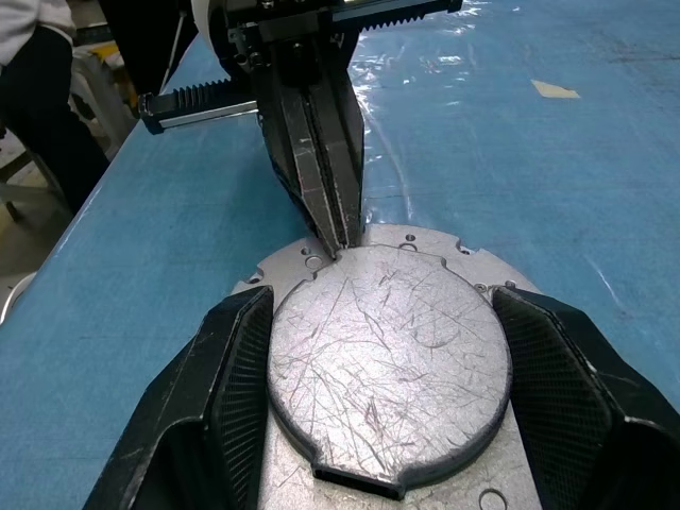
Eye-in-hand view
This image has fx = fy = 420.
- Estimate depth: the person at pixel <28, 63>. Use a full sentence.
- Seen from the camera, the person at pixel <28, 63> lies at a depth of 37.2 inches.
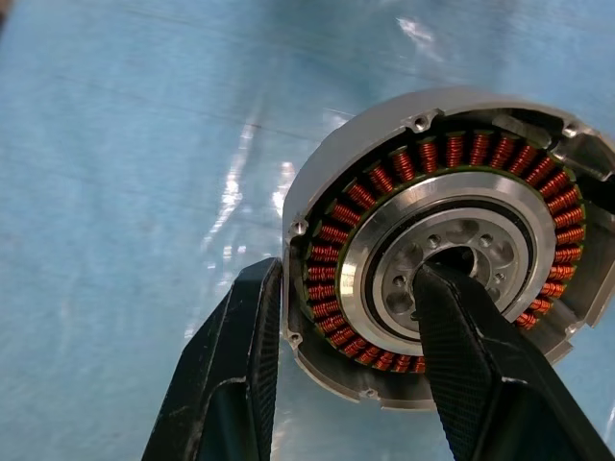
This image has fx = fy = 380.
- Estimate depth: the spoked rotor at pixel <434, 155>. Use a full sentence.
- Seen from the camera, the spoked rotor at pixel <434, 155> lies at a depth of 3.3 inches.
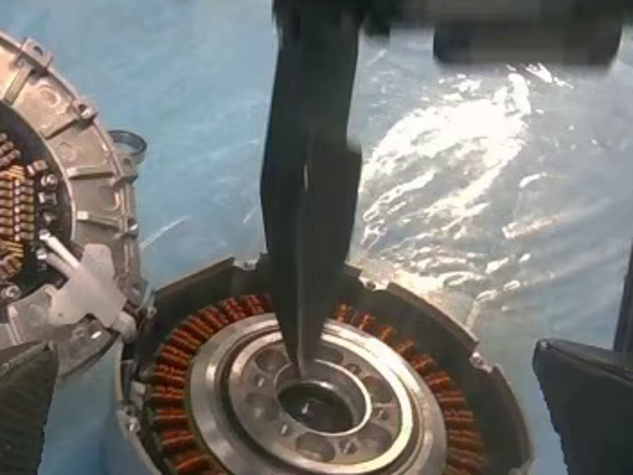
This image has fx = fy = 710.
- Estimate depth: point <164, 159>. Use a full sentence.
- Seen from the camera, point <164, 159> lies at a depth of 10.8 inches.
